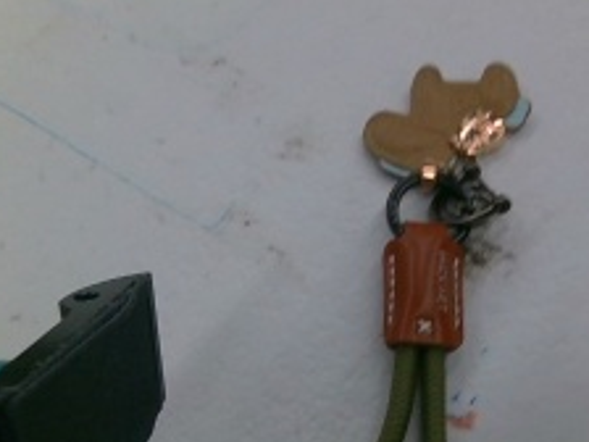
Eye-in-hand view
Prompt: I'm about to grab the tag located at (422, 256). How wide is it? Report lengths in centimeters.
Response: 2.2 centimeters

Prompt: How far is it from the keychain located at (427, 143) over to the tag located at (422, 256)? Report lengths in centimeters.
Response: 4.7 centimeters

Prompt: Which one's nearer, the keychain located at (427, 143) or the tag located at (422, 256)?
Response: The tag

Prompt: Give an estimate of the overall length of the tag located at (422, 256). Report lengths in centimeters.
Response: 3.7 centimeters

